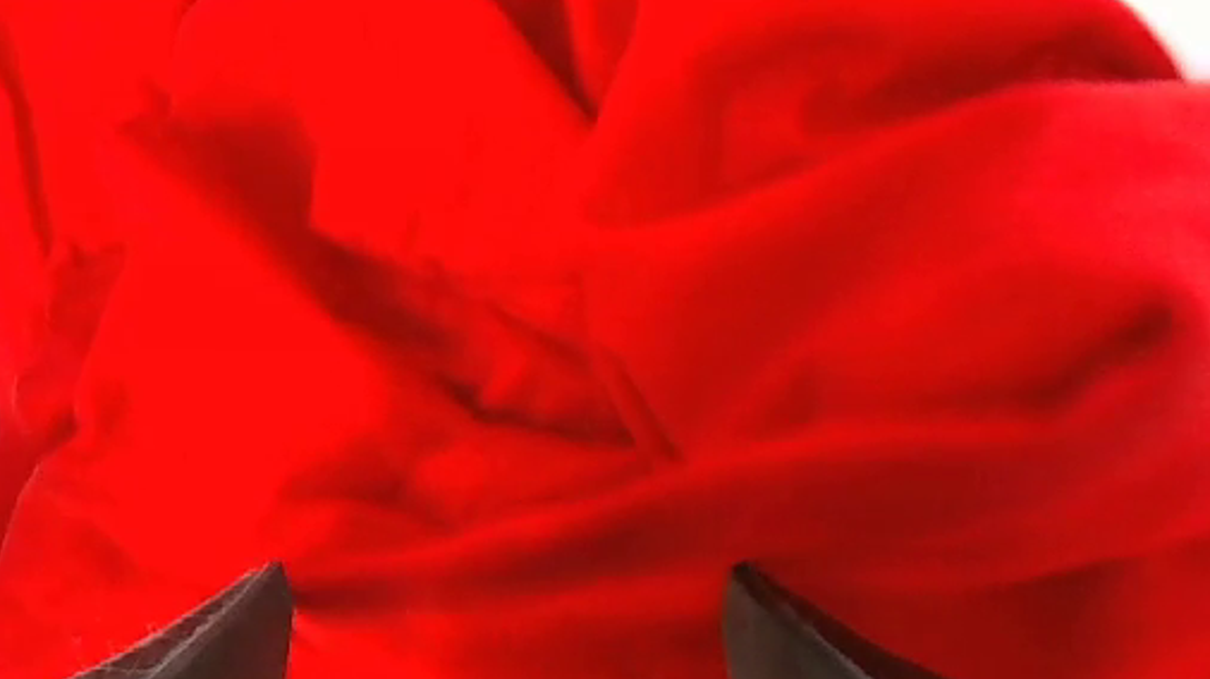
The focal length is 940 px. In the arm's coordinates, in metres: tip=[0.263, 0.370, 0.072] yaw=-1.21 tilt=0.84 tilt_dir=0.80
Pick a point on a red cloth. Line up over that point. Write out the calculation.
Red cloth: pixel (512, 259)
Spot straight below the gripper: (547, 571)
Offset right in the picture ≈ -0.014 m
Offset up in the picture ≈ 0.056 m
Picture right, in the arm's axes = (cos(yaw), sin(yaw)) = (cos(-1.21), sin(-1.21)) = (0.353, -0.936)
Picture up, in the arm's axes = (-sin(yaw), cos(yaw)) = (0.936, 0.353)
Move = offset right × picture right + offset up × picture up = -0.014 × (0.353, -0.936) + 0.056 × (0.936, 0.353) = (0.047, 0.033) m
New position = tip + move = (0.263, 0.370) + (0.047, 0.033) = (0.310, 0.403) m
Distance to move = √(0.047² + 0.033²) = 0.057 m
Lined up before moving (within 0.02 m)? 0.057 ≥ 0.02, so no
